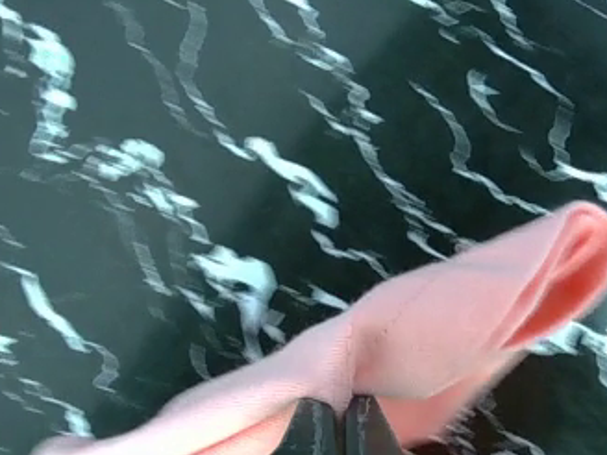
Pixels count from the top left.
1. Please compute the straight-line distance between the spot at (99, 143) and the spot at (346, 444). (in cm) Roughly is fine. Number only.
28
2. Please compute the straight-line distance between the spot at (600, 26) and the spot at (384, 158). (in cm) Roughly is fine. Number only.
10
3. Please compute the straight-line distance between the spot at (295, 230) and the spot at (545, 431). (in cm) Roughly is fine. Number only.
14
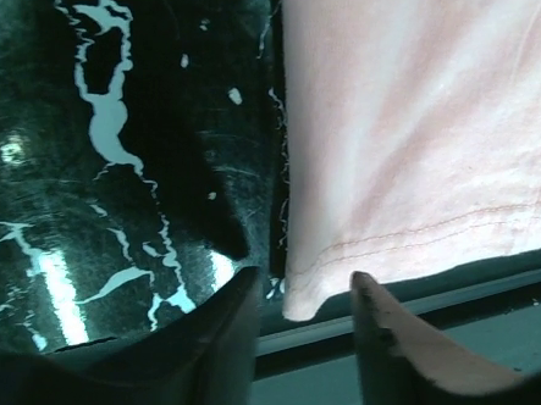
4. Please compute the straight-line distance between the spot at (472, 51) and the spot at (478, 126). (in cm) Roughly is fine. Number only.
3
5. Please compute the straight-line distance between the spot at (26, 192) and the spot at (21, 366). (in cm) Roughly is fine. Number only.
10
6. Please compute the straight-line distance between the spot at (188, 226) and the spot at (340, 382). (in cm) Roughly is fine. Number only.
12
